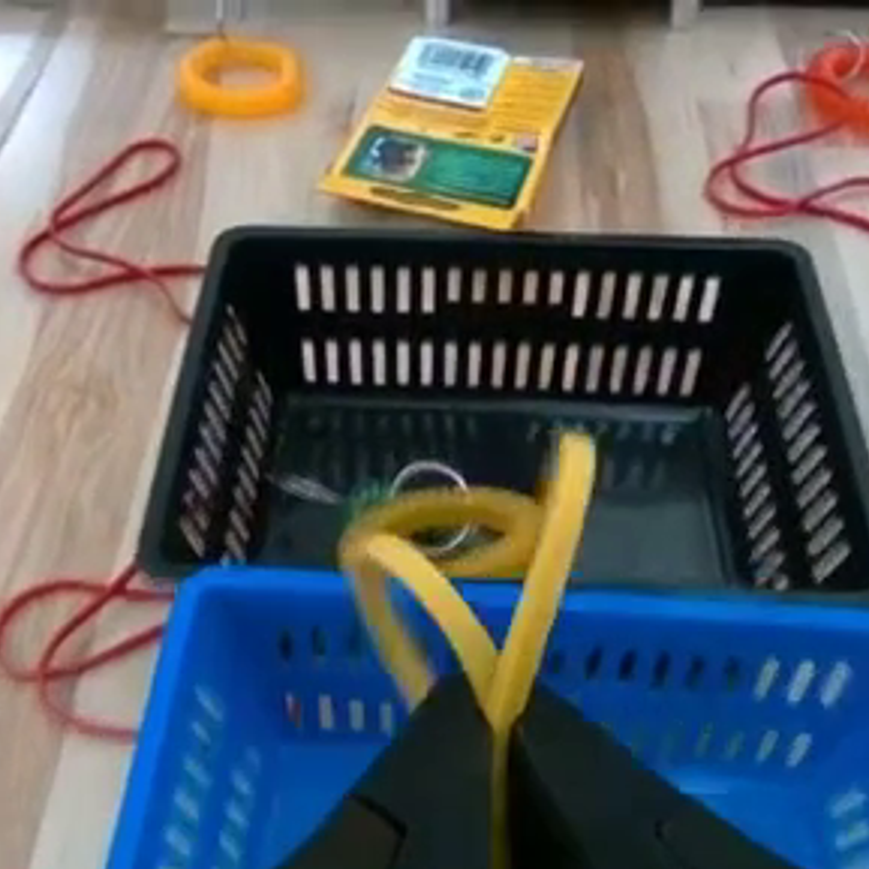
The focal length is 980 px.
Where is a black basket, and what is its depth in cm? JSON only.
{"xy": [395, 347], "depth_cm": 28.0}
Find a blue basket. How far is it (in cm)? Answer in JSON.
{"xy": [807, 717], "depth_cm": 20.7}
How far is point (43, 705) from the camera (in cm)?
24.2
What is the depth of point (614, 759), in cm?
8.2
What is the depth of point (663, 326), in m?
0.268
